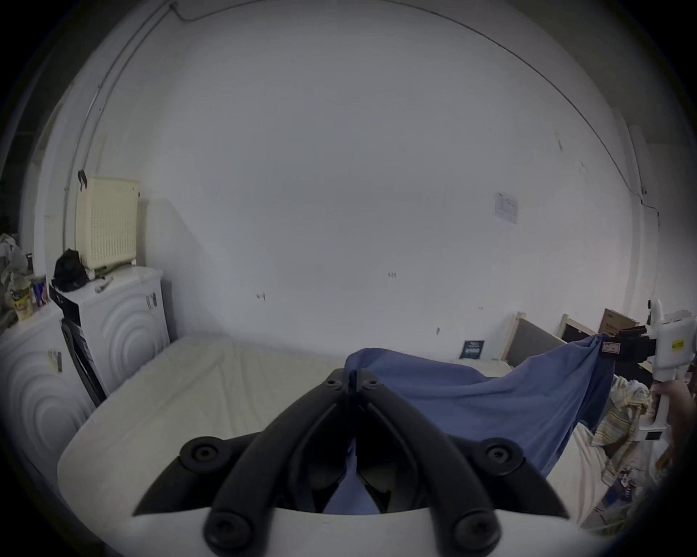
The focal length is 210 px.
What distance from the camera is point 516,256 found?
3.393 ft

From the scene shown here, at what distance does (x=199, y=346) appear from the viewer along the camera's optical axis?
826 millimetres

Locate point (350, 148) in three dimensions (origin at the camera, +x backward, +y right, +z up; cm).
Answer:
(-85.6, 0.9, 62.3)

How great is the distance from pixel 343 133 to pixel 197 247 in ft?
3.15

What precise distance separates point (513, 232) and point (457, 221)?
0.45 metres

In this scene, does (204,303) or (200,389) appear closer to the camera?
(200,389)

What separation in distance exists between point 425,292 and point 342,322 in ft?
1.51

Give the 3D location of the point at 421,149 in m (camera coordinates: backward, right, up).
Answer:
(-0.873, 0.365, 0.656)

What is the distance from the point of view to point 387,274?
3.293 feet

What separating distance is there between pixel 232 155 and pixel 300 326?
958mm

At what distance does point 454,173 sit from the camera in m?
0.91

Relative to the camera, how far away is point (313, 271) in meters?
0.98

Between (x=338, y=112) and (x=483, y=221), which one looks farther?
(x=483, y=221)

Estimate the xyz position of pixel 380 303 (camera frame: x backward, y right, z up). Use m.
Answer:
(-1.033, 0.162, -0.122)

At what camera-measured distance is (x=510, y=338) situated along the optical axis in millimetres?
1081

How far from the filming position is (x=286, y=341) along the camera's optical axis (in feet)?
3.44

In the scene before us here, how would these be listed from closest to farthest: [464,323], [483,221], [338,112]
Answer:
[338,112] < [483,221] < [464,323]

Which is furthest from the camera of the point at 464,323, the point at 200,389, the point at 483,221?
the point at 464,323

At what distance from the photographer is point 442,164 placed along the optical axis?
89.6 centimetres

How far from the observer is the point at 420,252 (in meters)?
0.99

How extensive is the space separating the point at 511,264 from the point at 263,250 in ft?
4.72

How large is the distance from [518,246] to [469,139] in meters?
0.72

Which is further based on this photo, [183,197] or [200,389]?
[183,197]
